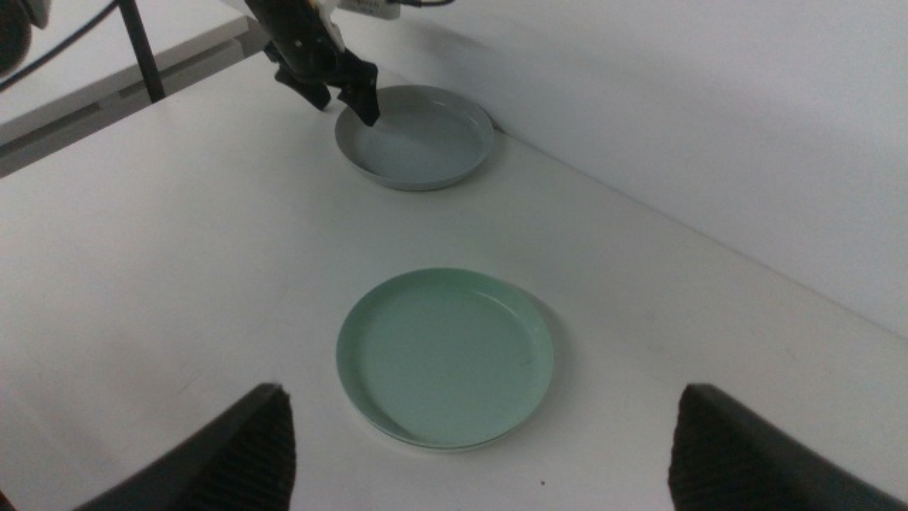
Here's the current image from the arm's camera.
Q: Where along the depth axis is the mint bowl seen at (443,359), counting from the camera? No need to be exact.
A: Approx. 22 in
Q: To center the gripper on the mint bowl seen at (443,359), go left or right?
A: Left
